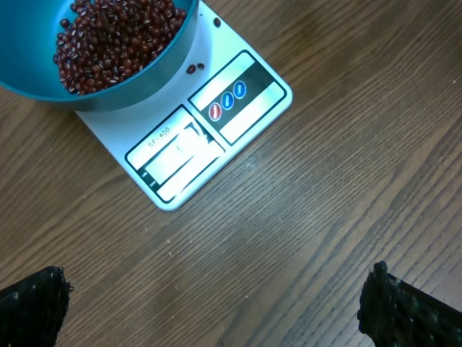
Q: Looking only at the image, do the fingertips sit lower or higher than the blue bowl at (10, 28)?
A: lower
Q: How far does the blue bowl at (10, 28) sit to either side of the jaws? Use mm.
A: left by 160
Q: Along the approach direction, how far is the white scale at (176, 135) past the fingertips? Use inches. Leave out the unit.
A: 7.2
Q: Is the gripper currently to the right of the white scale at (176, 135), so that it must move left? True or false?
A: true
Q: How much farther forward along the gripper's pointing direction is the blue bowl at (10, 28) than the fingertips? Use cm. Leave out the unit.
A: 19.0
